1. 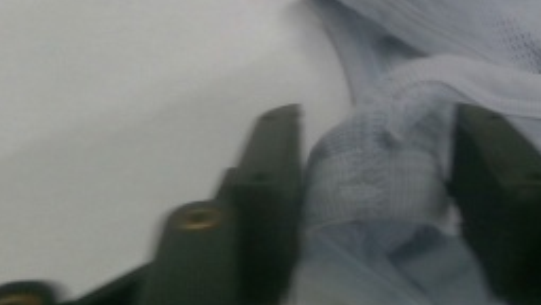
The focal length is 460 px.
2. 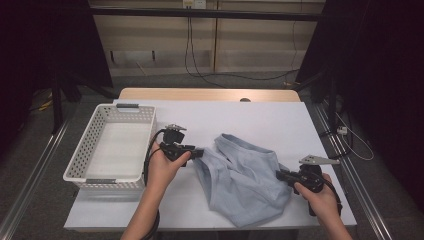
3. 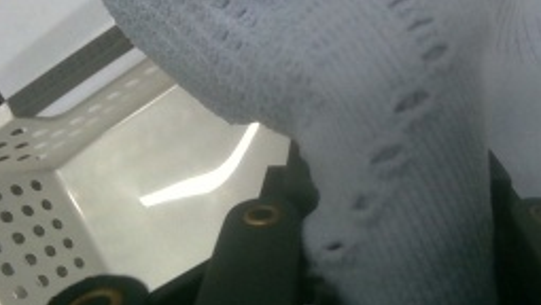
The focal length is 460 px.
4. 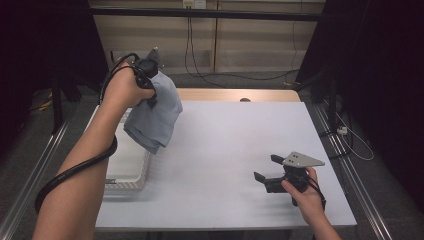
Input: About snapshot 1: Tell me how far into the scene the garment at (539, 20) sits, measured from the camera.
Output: roughly 8 inches
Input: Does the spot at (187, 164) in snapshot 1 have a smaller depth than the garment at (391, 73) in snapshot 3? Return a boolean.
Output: false
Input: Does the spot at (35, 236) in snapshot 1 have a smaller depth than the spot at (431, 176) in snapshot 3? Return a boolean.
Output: false
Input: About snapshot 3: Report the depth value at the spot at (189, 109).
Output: roughly 13 inches
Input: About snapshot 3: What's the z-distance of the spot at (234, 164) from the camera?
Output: roughly 13 inches
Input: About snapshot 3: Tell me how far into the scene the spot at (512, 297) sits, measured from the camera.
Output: roughly 3 inches
